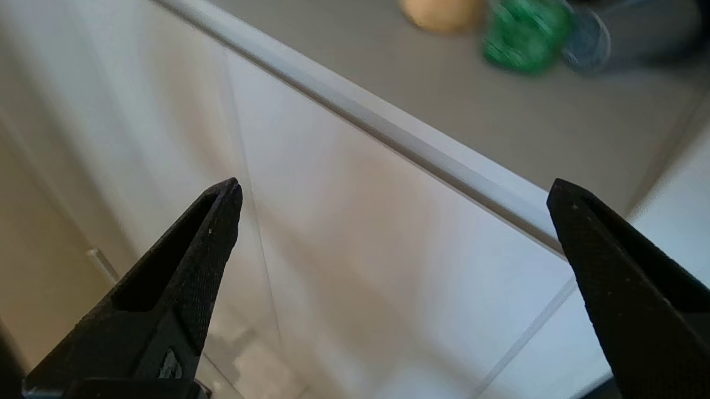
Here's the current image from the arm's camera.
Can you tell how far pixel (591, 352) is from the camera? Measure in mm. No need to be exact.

It's roughly 360mm from the lens.

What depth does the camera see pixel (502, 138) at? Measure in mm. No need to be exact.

318mm, roughly.

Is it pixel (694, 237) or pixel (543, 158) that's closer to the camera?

Pixel (694, 237), I think.

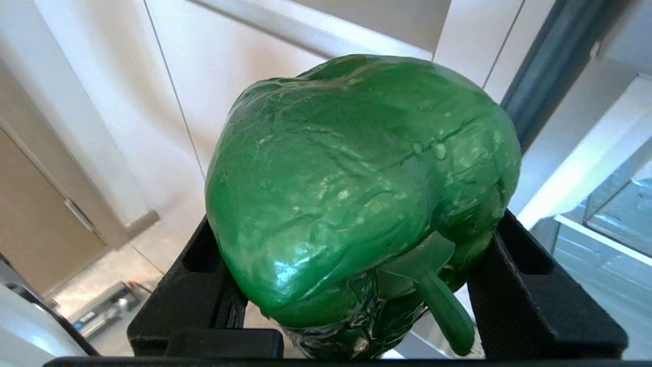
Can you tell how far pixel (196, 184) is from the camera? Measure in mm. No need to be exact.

It's roughly 878mm from the lens.

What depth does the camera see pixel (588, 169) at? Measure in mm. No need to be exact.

280mm, roughly.

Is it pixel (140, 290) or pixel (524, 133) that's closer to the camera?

Pixel (524, 133), I think.

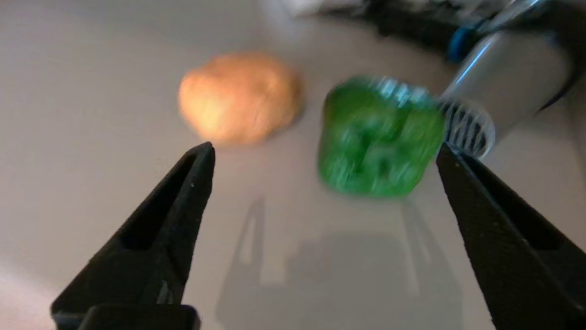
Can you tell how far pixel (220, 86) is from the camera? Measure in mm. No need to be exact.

It's roughly 217mm from the lens.

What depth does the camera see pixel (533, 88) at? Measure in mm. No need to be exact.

227mm, roughly.

